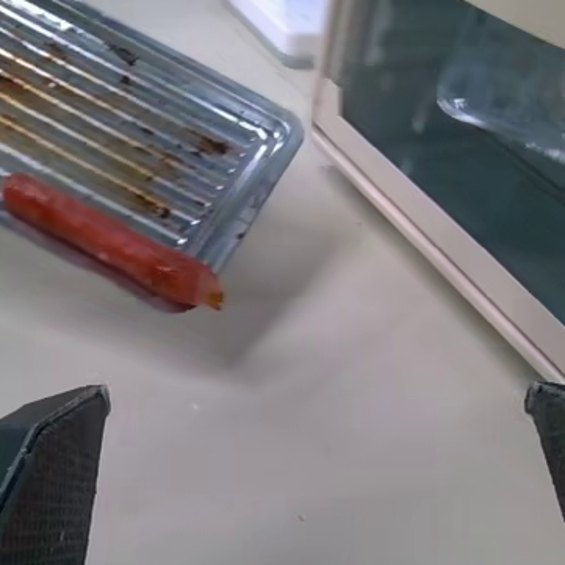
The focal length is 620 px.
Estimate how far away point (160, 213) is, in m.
0.285
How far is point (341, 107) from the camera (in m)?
0.359
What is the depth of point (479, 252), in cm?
29.0
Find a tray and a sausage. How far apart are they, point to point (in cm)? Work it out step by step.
Tray: pixel (144, 133), depth ~ 30.6 cm
Sausage: pixel (171, 274), depth ~ 25.2 cm
Gap in the image plane ~ 8.1 cm
Depth gap = 30.6 - 25.2 = 5.4 cm
Straight-line distance = sqrt(gap in the image plane**2 + depth gap**2) = sqrt(8.1**2 + 5.4**2) = 9.7 cm
